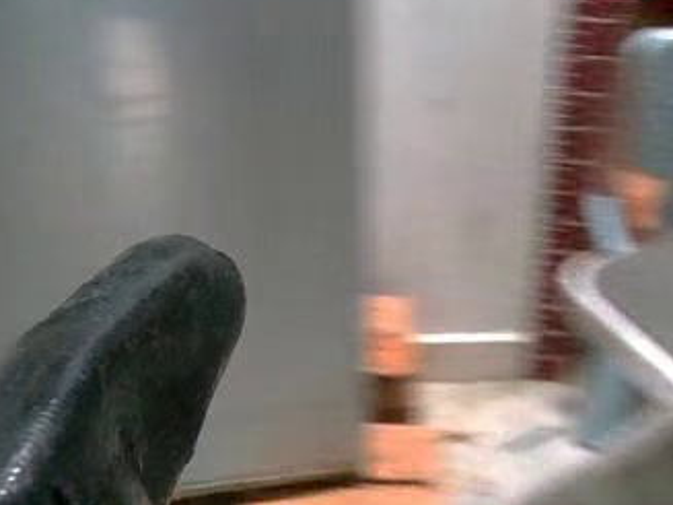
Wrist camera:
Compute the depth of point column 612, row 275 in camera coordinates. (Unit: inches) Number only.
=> 34.1
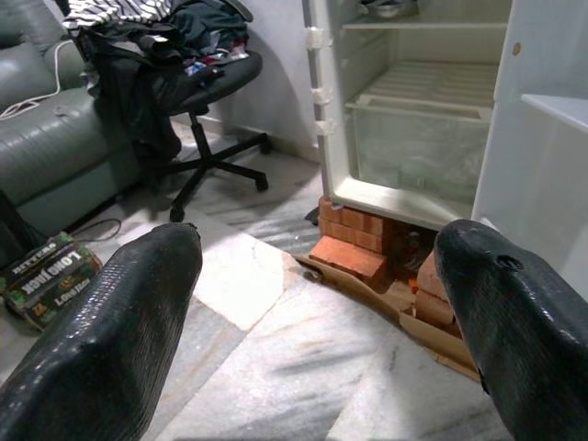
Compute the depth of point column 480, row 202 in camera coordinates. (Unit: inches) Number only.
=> 24.7
